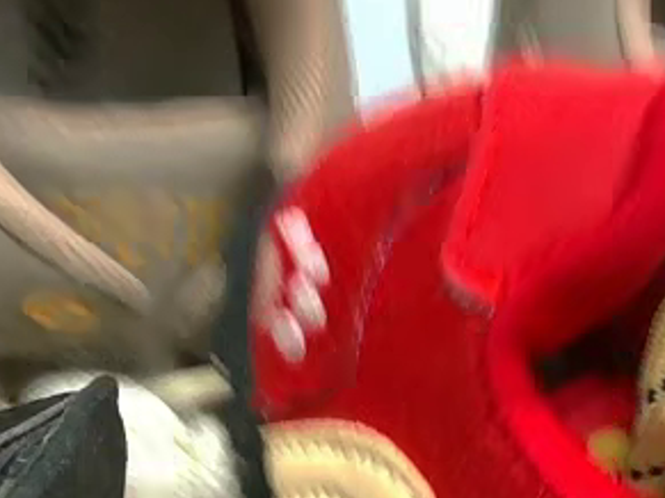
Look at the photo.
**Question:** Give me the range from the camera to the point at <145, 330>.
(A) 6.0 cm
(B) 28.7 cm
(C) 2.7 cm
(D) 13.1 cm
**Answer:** (D) 13.1 cm

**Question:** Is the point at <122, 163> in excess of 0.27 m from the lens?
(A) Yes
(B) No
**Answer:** (B) No

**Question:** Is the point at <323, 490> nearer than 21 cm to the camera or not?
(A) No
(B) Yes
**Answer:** (B) Yes

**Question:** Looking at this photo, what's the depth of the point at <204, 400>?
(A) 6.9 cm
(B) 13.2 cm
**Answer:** (B) 13.2 cm

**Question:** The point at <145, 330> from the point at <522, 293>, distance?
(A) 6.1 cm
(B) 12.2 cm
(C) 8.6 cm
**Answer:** (A) 6.1 cm

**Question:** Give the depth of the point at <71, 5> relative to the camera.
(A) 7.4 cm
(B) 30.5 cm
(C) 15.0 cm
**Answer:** (C) 15.0 cm

